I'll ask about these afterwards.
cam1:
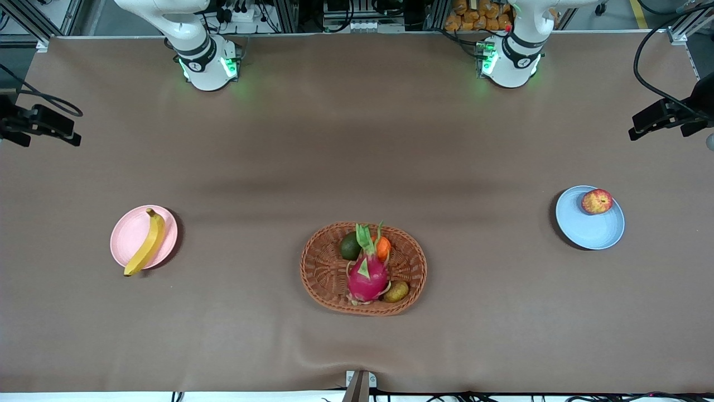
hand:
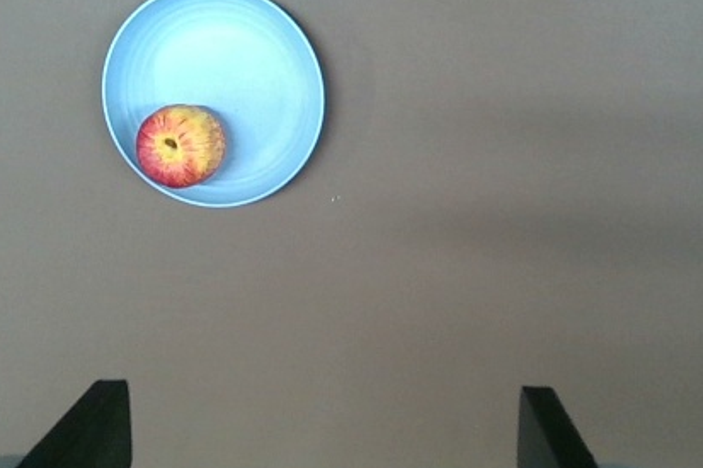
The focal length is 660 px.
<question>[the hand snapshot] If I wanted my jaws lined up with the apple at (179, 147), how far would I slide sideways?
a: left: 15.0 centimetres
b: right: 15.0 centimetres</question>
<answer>a</answer>
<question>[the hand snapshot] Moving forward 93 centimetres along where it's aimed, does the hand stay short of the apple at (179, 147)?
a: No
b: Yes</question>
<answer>a</answer>
